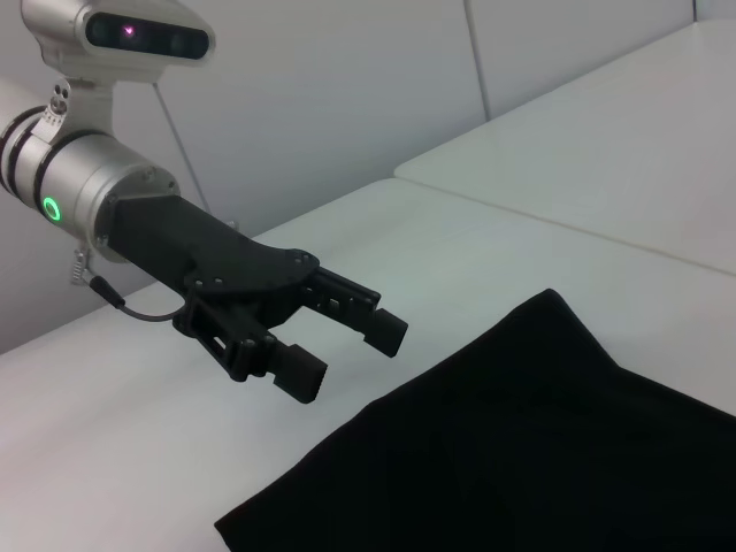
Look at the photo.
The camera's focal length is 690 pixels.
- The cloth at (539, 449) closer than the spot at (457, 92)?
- Yep
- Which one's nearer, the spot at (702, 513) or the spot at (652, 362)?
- The spot at (702, 513)
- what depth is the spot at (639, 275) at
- 50.3 cm
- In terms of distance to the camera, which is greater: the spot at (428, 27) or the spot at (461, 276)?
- The spot at (428, 27)
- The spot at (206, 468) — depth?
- 44.8 cm
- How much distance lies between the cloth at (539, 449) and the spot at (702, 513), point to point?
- 8.7 cm
